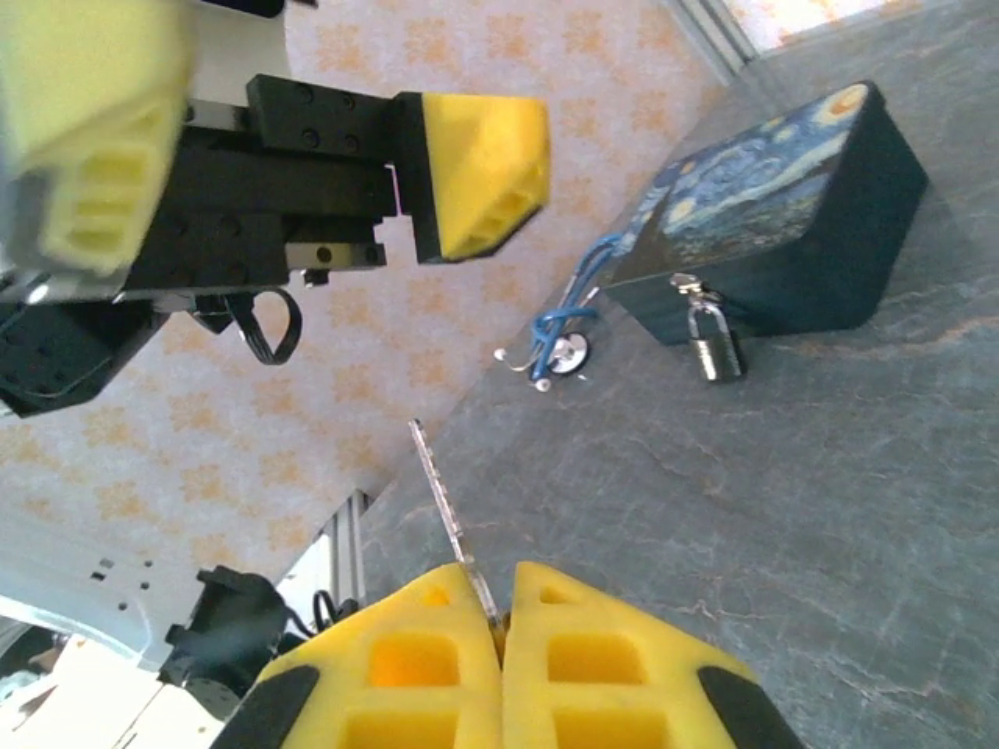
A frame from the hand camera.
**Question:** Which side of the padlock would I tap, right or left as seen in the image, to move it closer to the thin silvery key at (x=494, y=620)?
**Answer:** Right.

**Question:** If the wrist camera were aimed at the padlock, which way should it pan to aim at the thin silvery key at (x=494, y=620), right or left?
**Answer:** Left.

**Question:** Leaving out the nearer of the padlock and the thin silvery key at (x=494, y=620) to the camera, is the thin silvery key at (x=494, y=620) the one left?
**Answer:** No.

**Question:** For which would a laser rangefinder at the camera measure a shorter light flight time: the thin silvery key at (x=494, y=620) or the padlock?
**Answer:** The thin silvery key.

